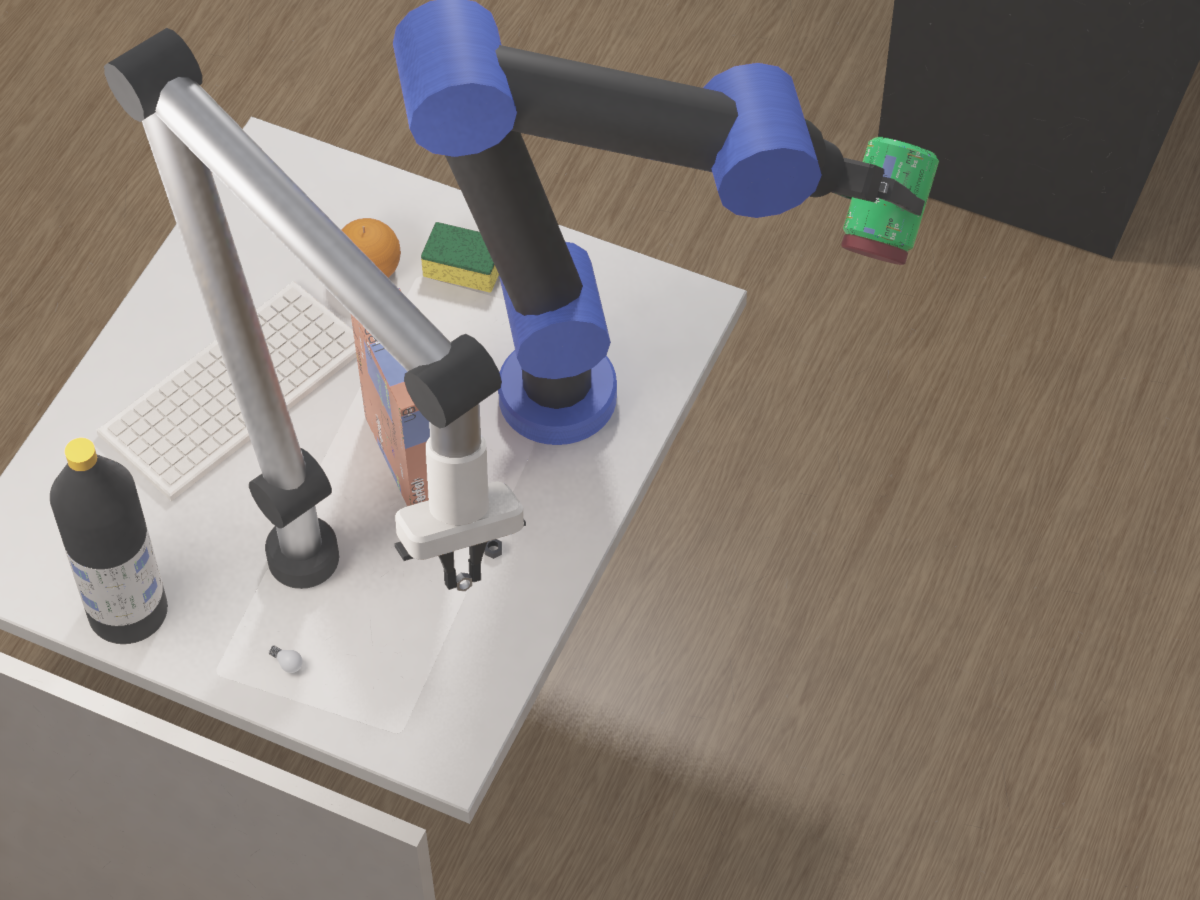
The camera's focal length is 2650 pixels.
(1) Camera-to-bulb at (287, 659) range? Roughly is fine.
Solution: Around 2.8 m
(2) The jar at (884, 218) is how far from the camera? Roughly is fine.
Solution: Around 2.8 m
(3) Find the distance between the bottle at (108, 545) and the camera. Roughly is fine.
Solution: Around 2.7 m
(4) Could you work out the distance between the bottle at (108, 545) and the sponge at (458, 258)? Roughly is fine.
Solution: Around 0.6 m
